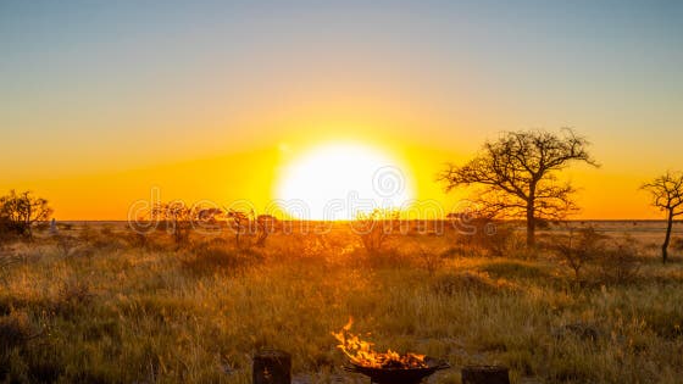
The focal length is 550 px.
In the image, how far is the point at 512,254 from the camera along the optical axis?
26728 millimetres

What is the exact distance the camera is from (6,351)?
6896mm

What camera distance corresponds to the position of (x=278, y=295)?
1169 centimetres

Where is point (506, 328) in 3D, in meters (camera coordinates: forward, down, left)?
(9.62, 2.35, -2.82)

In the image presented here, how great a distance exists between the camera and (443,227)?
167ft

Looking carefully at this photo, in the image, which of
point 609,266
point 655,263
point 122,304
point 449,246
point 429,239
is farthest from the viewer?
point 429,239

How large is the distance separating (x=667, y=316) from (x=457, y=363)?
457 centimetres

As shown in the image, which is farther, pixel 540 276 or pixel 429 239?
pixel 429 239

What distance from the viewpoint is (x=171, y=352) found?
7745 mm

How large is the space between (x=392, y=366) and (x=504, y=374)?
1.46 metres

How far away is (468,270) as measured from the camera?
18290 mm

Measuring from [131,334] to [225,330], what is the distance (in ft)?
4.82

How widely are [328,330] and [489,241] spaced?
2121 cm

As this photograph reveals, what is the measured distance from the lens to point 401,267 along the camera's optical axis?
18.8 meters

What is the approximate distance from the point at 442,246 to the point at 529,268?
11832mm

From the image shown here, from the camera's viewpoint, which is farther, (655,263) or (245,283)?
(655,263)

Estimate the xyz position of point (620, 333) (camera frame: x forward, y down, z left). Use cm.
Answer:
(939, 235, -460)

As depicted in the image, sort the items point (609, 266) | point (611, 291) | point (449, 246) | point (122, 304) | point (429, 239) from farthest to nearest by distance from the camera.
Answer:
point (429, 239), point (449, 246), point (609, 266), point (611, 291), point (122, 304)

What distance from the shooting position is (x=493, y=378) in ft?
15.5

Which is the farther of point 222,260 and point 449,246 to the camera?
point 449,246

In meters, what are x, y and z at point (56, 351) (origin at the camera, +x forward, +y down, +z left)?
(7.49, 2.23, 3.97)

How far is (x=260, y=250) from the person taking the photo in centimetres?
2224

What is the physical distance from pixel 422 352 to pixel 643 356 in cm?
299
